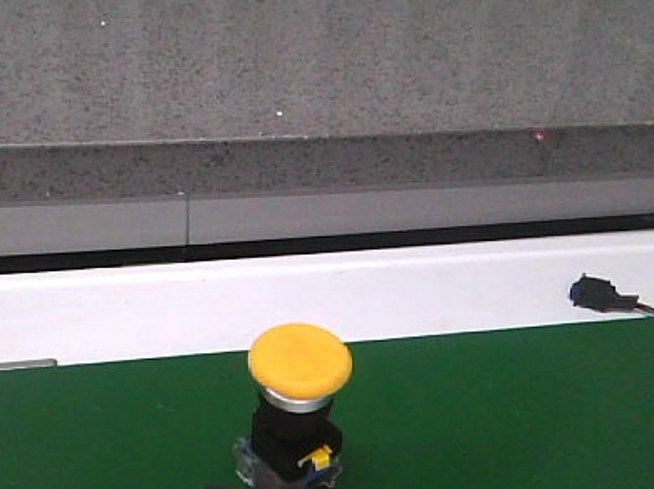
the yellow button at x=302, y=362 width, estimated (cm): 4
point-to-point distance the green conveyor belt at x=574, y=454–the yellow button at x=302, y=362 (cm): 15
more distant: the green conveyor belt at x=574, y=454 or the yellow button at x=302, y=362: green conveyor belt
